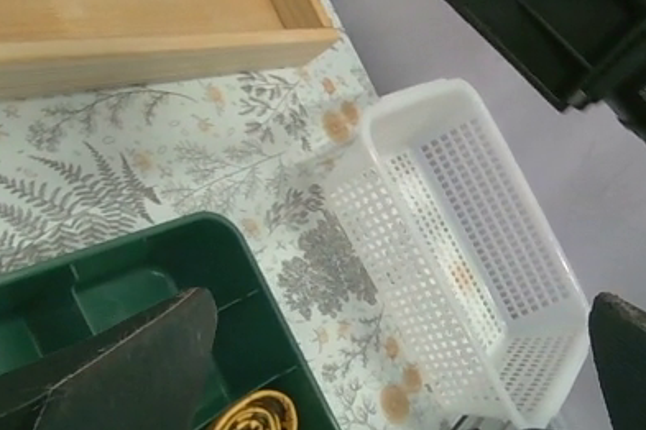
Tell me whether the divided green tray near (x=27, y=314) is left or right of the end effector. left
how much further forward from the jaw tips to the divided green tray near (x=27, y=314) approx. 12.3 centimetres
